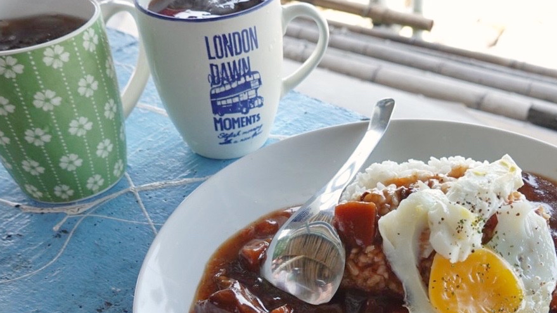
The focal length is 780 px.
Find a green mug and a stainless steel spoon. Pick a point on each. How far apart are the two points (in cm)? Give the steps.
Green mug: at (45, 94), depth ≈ 36.9 cm
Stainless steel spoon: at (315, 232), depth ≈ 35.4 cm
Difference across the image ≈ 14.5 cm
Depth difference = 36.9 − 35.4 = 1.5 cm
Straight-line distance = √(difference across the image² + depth difference²) = √(14.5² + 1.5²) = 14.6 cm
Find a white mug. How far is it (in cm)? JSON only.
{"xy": [223, 62], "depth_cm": 39.5}
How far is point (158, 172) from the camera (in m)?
0.443
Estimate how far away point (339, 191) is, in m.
0.378
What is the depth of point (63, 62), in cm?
36.9
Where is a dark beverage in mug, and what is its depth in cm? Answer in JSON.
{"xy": [21, 32], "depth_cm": 38.3}
